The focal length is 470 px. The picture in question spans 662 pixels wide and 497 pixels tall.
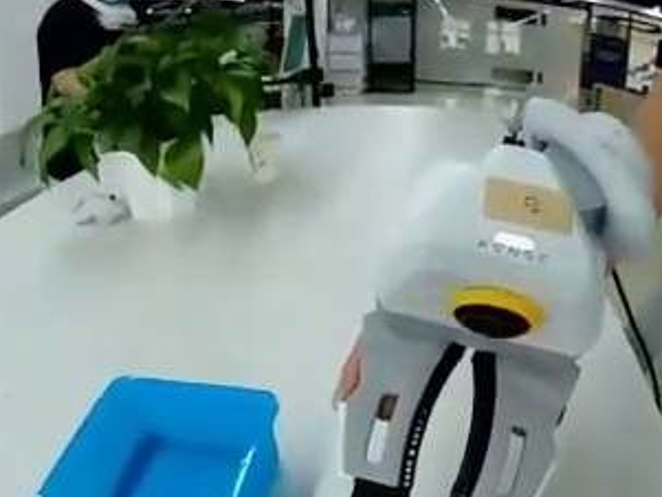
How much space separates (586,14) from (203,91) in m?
6.717

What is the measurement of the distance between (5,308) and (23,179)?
198.5cm

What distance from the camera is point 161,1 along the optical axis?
17.086 ft

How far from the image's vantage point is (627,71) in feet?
17.304

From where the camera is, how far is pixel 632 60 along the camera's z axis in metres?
5.196

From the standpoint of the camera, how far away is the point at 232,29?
0.658m

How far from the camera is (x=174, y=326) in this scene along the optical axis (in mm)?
436

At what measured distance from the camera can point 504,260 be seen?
0.371 feet

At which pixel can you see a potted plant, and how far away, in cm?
(155, 97), 57.8 cm

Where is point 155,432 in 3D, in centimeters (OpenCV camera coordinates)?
(-13.0, 12.4, 29.7)

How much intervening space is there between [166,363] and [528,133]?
349 mm

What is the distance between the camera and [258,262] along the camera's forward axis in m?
0.553

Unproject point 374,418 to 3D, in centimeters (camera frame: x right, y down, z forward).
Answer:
(1.6, 6.3, 16.5)

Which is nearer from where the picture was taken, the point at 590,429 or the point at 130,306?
the point at 590,429

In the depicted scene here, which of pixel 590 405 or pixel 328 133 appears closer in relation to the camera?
pixel 590 405

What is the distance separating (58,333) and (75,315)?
0.110ft

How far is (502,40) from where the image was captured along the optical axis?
5.874 m
